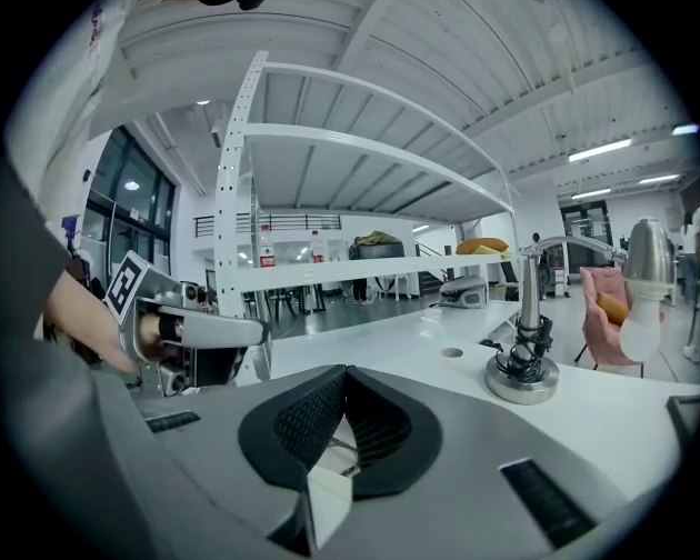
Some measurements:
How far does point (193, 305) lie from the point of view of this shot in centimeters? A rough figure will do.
17 cm.
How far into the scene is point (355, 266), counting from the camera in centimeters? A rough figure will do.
43 cm.
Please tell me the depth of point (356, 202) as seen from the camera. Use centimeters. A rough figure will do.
97 cm.
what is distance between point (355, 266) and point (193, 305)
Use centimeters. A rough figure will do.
34 cm.
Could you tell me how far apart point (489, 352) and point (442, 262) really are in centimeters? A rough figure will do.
34 cm.
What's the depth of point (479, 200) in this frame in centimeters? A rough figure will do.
89 cm.
